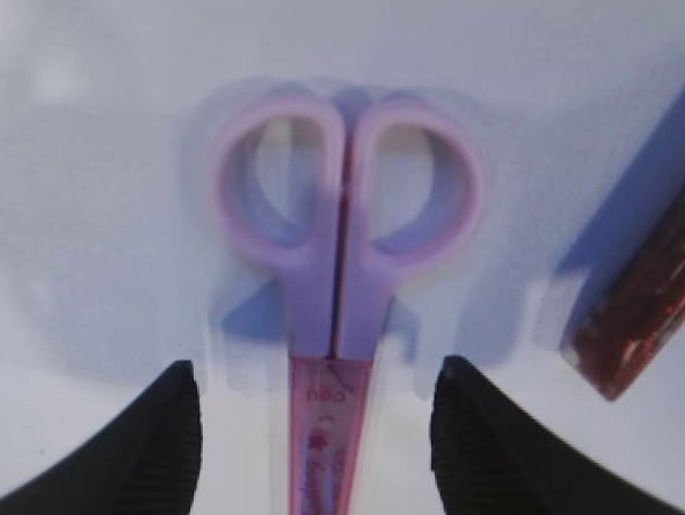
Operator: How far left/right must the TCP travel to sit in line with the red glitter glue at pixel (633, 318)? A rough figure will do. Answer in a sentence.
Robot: The arm's lateral step to align the jaws with the red glitter glue at pixel (633, 318) is 6cm right.
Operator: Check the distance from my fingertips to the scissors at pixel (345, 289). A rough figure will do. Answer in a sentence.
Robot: From the end effector fingertips to the scissors at pixel (345, 289) it is 2cm.
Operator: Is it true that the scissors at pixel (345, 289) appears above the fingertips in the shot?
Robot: Yes.
